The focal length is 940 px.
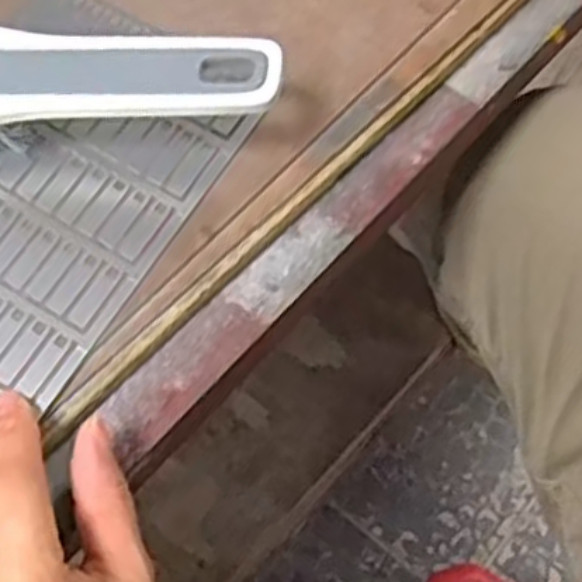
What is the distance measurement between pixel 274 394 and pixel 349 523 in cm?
27.1

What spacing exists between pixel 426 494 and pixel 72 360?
80.1 centimetres

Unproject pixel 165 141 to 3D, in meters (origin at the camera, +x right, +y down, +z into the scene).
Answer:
(-0.051, -0.061, 0.380)

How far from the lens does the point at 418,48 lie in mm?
399

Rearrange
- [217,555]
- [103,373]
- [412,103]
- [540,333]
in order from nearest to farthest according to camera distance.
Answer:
[103,373] < [412,103] < [540,333] < [217,555]

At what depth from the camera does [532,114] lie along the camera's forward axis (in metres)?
0.476

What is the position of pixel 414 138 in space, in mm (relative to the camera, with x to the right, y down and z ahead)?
(52, -65, 399)

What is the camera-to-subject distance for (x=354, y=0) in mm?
406

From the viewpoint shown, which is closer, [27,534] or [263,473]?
[27,534]

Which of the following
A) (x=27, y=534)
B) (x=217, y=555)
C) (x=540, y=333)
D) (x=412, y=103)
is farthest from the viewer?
(x=217, y=555)

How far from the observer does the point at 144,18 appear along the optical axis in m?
0.405

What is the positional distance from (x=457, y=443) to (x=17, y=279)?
828 mm

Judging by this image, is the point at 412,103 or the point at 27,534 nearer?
the point at 27,534

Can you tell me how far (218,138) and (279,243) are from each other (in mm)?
49

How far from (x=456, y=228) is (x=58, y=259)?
21.1 centimetres

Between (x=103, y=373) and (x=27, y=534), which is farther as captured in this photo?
(x=103, y=373)

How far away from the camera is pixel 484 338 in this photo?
493 mm

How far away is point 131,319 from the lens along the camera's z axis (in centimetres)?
35.1

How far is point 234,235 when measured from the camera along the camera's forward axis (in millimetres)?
366

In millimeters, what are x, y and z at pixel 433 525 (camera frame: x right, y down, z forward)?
(162, 266, 1069)

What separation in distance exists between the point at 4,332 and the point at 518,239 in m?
0.237

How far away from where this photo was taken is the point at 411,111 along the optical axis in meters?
0.403

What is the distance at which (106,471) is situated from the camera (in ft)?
1.043
